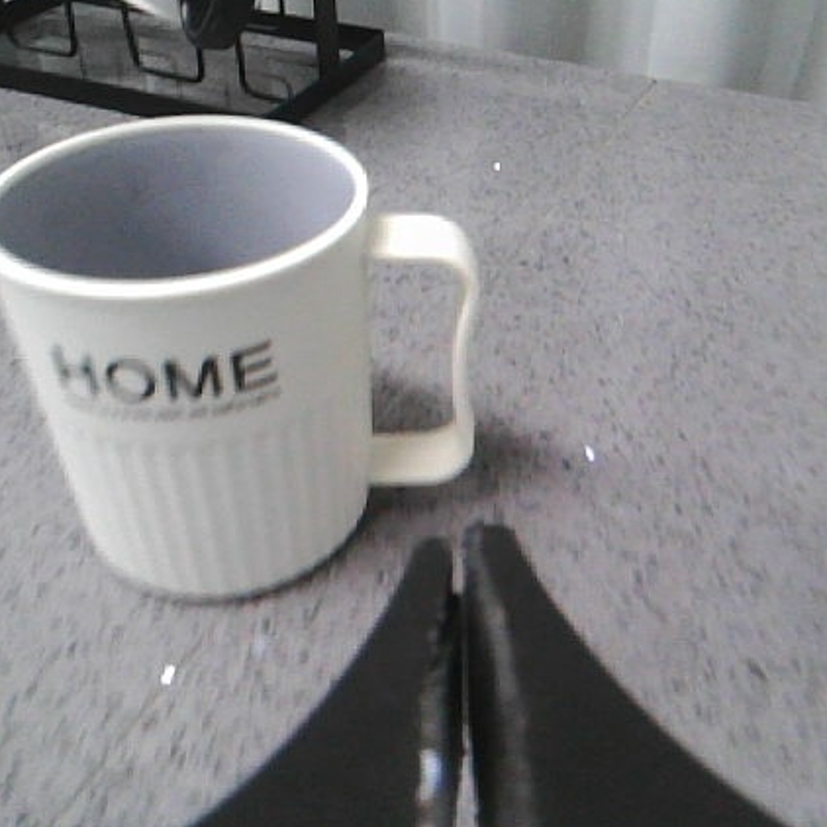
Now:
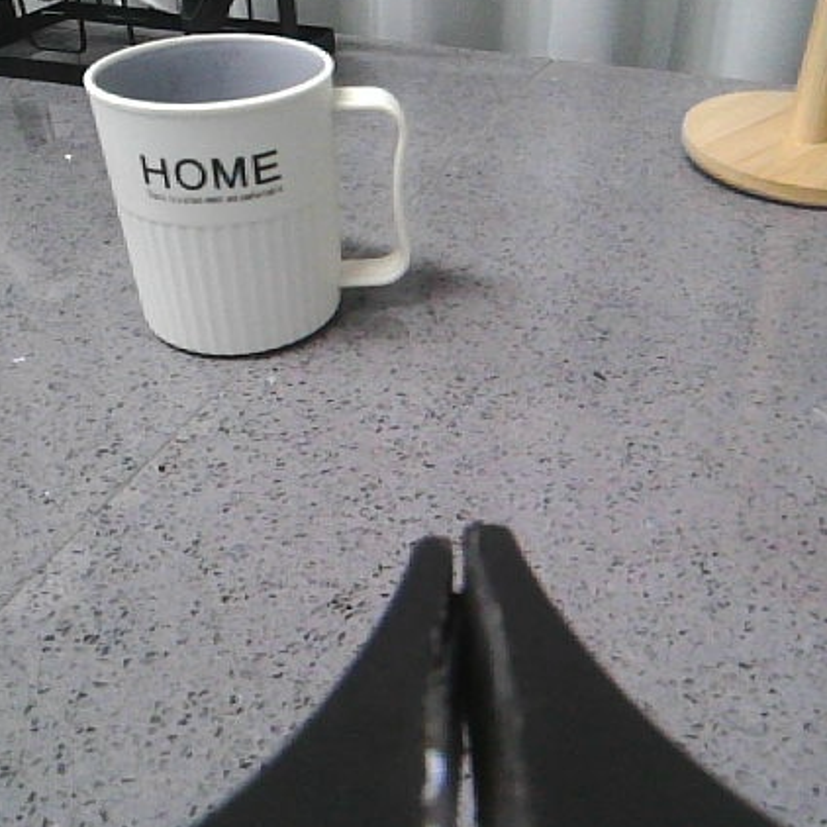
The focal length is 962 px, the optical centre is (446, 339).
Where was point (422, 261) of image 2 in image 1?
[487, 418]
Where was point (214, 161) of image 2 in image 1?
[169, 365]
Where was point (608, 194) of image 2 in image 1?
[743, 306]
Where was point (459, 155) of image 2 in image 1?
[539, 229]
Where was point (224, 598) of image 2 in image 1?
out of view
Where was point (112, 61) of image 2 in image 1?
[29, 169]
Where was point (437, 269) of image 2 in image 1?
[509, 434]
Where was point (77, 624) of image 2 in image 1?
out of view
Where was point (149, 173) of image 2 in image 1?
[69, 375]
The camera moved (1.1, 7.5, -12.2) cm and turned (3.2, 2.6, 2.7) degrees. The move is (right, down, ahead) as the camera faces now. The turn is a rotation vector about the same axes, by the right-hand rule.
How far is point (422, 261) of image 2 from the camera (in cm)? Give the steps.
Match in image 1: (487, 418)
Lens distortion: small
Corrected for the turn = (487, 418) rotated by (-3.2, -2.6, -2.7) degrees = (448, 471)
Shift in y = 471 - 261 = 210 px
Pixels from centre = 471 - 339 = 132 px
Depth = (focal length · move down - pixels from centre · move ahead) / shift = (962 · 7.5 - 132 · (-12.2)) / 210 = (7215 - (-1610.4)) / 210 = 8825.4 / 210 = 42.0 cm
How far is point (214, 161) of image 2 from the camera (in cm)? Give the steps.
Match in image 1: (169, 365)
Lens distortion: small
Corrected for the turn = (169, 365) rotated by (-3.2, -2.6, -2.7) degrees = (123, 434)
Shift in y = 434 - 161 = 273 px
Pixels from centre = 434 - 339 = 95 px
Depth = (focal length · move down - pixels from centre · move ahead) / shift = (962 · 7.5 - 95 · (-12.2)) / 273 = (7215 - (-1159)) / 273 = 8374 / 273 = 30.7 cm
